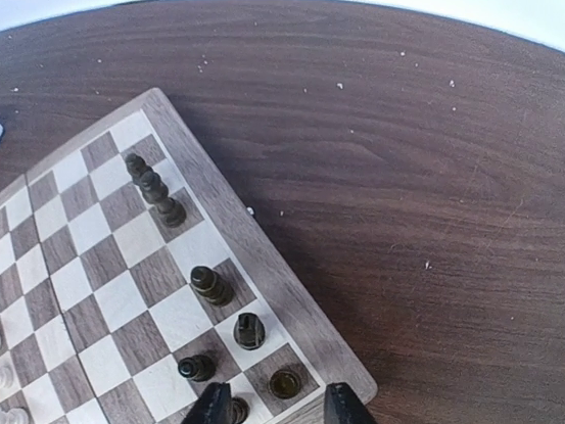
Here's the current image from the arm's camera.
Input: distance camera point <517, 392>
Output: 17.4 cm.
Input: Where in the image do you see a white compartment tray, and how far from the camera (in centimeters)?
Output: Can't see any white compartment tray.
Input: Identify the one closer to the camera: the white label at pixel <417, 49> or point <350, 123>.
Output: Not in frame.
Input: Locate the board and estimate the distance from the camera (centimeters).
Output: <277, 279>, 19.7 cm
